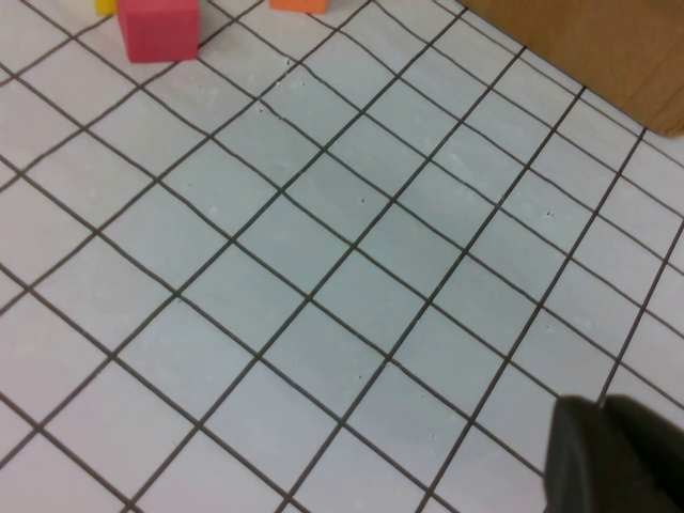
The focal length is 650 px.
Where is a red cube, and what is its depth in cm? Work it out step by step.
Position in the image: (160, 29)
Edge pixels: (122, 31), (198, 31)
Size in the image = 198 - 122 = 76 px
True size ~ 3.8 cm
Distance = focal length * true size / size in the image = 650 * 3.8 / 76 = 32.5 cm
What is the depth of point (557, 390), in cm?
31.8
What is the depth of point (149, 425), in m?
0.267
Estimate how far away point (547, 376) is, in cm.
32.0
